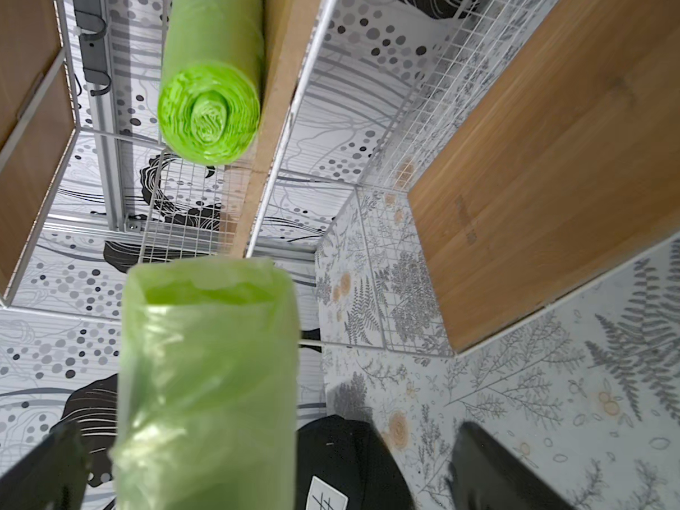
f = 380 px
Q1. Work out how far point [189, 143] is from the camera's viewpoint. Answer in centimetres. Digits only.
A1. 16.1

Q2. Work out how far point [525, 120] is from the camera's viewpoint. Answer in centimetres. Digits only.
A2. 34.3

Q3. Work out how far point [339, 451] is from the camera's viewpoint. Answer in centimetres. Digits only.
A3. 51.1

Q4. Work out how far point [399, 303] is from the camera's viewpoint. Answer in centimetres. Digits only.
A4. 51.1

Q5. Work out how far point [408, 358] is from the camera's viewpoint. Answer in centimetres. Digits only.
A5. 48.6

